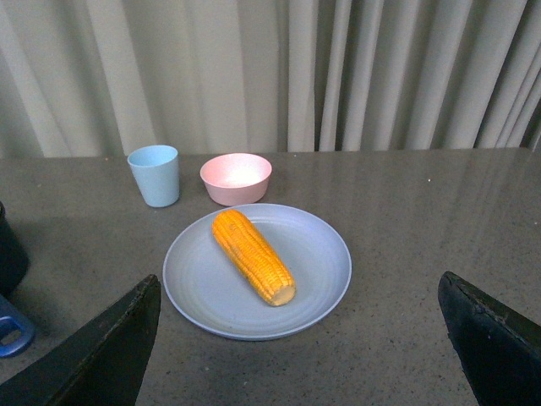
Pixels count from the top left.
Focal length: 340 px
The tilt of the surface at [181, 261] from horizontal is 38°.
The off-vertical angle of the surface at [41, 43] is 5°.
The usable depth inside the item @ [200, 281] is 2.3 cm.
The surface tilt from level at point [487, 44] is 86°.
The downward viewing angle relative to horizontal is 33°.
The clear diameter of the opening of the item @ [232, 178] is 11.2 cm.
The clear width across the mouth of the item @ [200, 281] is 21.3 cm.
